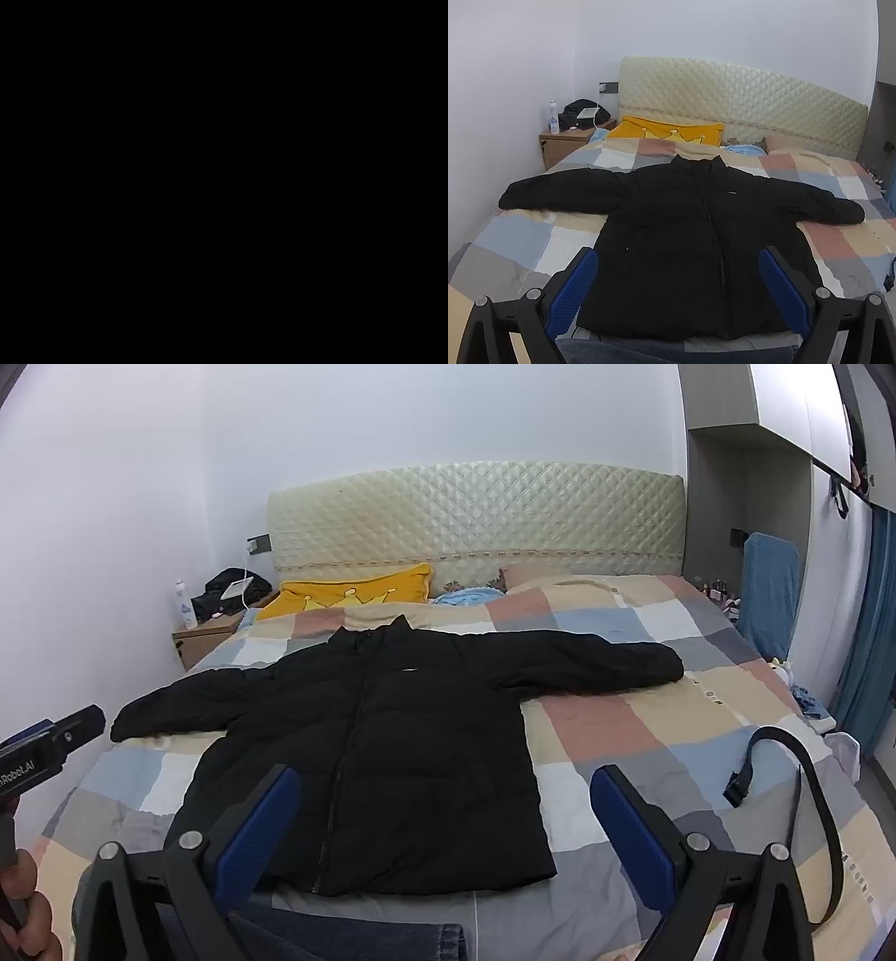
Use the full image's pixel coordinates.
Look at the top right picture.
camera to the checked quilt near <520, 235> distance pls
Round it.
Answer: The checked quilt near <520, 235> is at a depth of 0.49 m.
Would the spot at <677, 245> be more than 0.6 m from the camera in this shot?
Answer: No.
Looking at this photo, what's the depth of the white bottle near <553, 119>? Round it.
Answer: In camera coordinates, the white bottle near <553, 119> has a depth of 1.16 m.
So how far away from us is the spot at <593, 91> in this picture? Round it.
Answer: In this image, the depth of the spot at <593, 91> is roughly 1.45 m.
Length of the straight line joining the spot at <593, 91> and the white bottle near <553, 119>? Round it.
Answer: The direct distance between the spot at <593, 91> and the white bottle near <553, 119> works out to 0.44 m.
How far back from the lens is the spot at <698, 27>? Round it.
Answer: The spot at <698, 27> is at a depth of 1.08 m.
